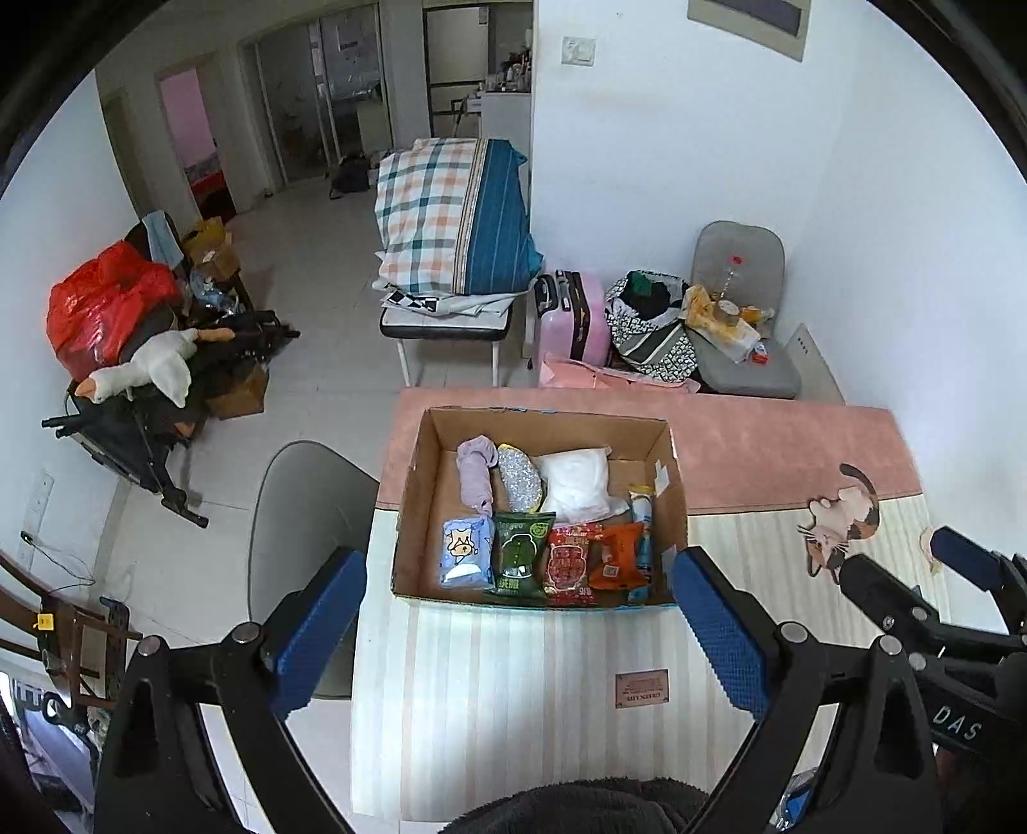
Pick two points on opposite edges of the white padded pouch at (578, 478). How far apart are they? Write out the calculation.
Physical size ≈ 10.5 cm
Opposite edges: (574, 449), (586, 523)
Size in the image = √((586 - 574)² + (523 - 449)²) = 75 px
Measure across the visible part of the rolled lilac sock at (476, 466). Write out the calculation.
Physical size ≈ 10.7 cm
Opposite edges: (476, 437), (476, 513)
Size in the image = 513 - 437 = 76 px
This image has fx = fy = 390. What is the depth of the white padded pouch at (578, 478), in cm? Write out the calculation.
Distance from the camera = focal length · physical size / size in the image = 390 · 10.5 / 75 = 54.6 cm
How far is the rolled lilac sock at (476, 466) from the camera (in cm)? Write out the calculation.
Distance from the camera = focal length · physical size / size in the image = 390 · 10.7 / 76 = 54.9 cm
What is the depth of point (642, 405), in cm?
67.0
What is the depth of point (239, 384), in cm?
148.7
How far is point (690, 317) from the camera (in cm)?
118.8
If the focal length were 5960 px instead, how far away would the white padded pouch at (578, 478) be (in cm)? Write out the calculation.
Distance from the camera = focal length · physical size / size in the image = 5960 · 10.5 / 75 = 834.4 cm
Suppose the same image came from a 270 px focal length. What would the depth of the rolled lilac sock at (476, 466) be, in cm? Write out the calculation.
Distance from the camera = focal length · physical size / size in the image = 270 · 10.7 / 76 = 38.0 cm
